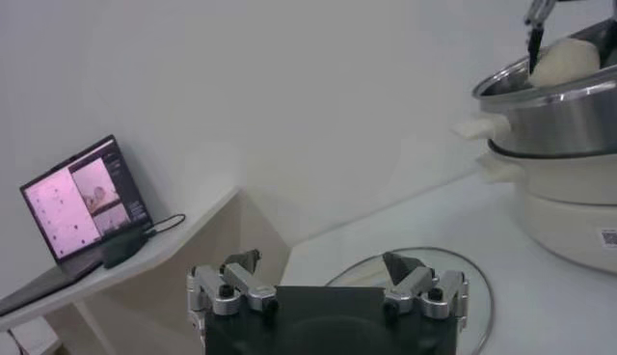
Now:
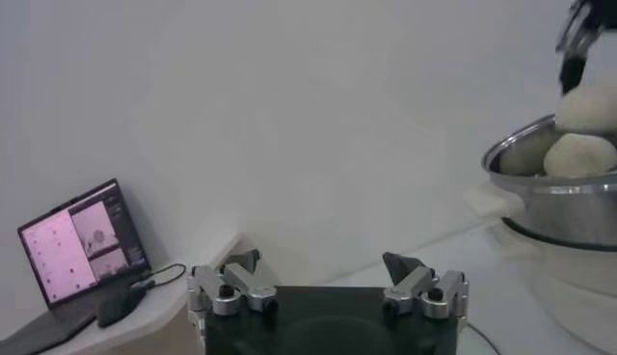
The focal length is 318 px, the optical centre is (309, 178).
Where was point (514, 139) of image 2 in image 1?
[506, 73]
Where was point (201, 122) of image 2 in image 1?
[194, 74]
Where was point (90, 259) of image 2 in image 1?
[92, 215]
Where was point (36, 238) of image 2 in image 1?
[38, 197]
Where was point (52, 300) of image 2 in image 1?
[59, 255]
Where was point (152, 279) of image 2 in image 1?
[153, 229]
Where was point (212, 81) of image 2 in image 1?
[204, 31]
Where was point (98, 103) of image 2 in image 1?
[90, 58]
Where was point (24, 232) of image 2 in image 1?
[27, 190]
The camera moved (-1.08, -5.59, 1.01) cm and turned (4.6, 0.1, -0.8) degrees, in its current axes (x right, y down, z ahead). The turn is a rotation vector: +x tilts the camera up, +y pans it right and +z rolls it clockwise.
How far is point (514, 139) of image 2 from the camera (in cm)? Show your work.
Match in image 1: (506, 73)
Lens distortion: small
Corrected for the turn = (506, 73) rotated by (-4.6, -0.1, 0.8) degrees = (502, 103)
Disparity in y = 103 - 139 = -36 px
Pixels from centre = 103 - 178 = -75 px
Depth = (focal length · move down - pixels from centre · move ahead) / disparity = (318 · (-5.59) - (-75) · 1.01) / (-36) = (-1777.62 - (-75.75)) / (-36) = -1701.87 / (-36) = 47.3 cm
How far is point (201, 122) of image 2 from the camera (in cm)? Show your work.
Match in image 1: (194, 74)
Lens distortion: small
Corrected for the turn = (194, 74) rotated by (-4.6, -0.1, 0.8) degrees = (197, 100)
Disparity in y = 100 - 122 = -22 px
Pixels from centre = 100 - 178 = -78 px
Depth = (focal length · move down - pixels from centre · move ahead) / disparity = (318 · (-5.59) - (-78) · 1.01) / (-22) = (-1777.62 - (-78.78)) / (-22) = -1698.84 / (-22) = 77.2 cm
